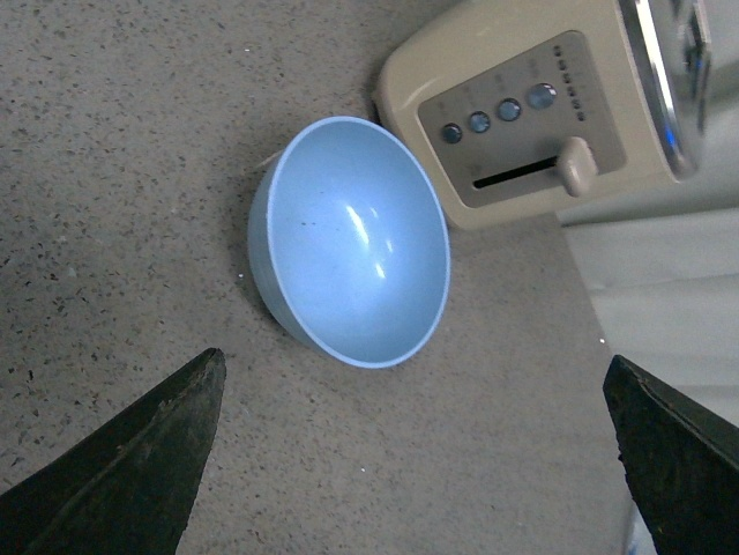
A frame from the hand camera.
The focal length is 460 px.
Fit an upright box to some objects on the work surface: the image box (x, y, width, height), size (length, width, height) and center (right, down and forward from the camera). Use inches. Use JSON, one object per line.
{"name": "light blue bowl", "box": [248, 117, 202, 252], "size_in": [5.2, 5.0, 2.3], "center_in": [-0.6, -0.6, 10.3]}

